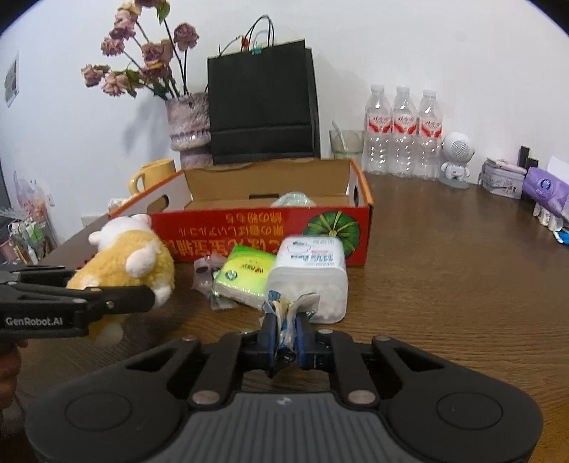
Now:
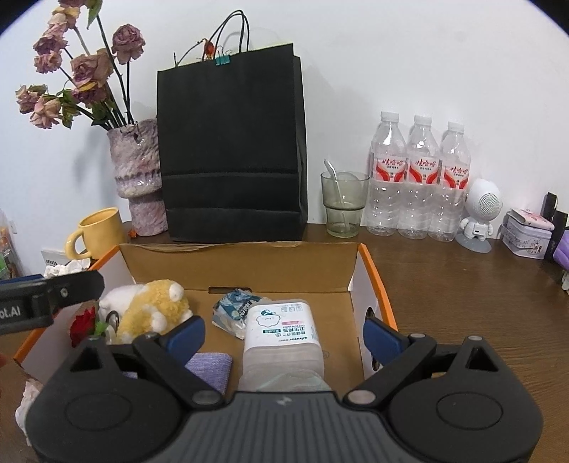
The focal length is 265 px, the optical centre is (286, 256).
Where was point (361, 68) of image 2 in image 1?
[356, 54]
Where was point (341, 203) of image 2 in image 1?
[344, 149]
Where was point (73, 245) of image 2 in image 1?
[135, 184]
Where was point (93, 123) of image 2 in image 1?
[154, 94]
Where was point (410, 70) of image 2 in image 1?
[393, 54]
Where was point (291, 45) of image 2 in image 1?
[303, 41]
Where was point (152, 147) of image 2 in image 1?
[202, 112]
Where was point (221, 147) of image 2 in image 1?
[257, 110]
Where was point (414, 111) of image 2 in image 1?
[397, 84]
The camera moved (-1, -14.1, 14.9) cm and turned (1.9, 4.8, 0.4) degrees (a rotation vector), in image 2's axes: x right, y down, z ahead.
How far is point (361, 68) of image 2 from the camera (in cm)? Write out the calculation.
Match in image 1: (356, 54)
Lens distortion: too large to triangulate
Depth by eye ≈ 37.9 cm
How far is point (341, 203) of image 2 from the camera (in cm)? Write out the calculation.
Match in image 1: (344, 149)
Lens distortion: too large to triangulate
Depth by eye ≈ 45.3 cm
